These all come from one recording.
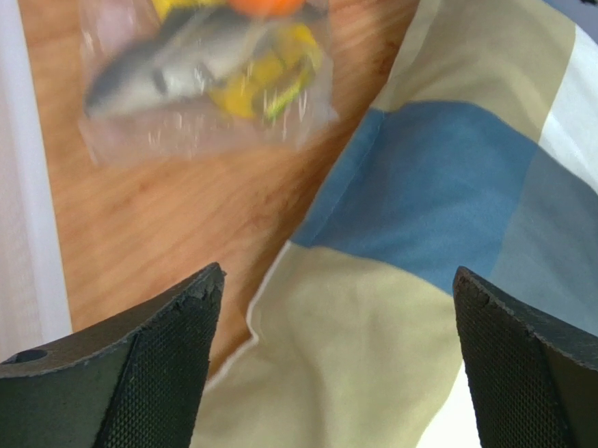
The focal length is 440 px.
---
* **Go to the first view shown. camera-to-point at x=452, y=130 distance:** 0.350 metres
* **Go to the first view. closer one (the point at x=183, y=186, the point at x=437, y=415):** The point at x=437, y=415
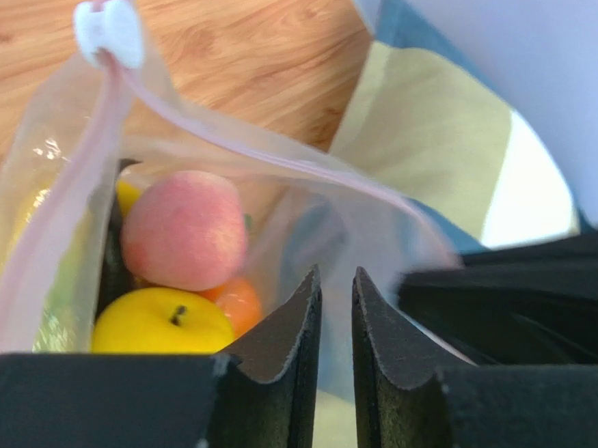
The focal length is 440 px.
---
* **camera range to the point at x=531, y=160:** 0.437 metres
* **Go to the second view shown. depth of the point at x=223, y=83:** 0.442 metres
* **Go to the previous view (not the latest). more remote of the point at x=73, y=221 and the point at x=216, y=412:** The point at x=73, y=221
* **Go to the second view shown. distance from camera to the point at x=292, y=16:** 0.510 metres
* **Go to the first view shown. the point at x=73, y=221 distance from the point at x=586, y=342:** 0.364 metres
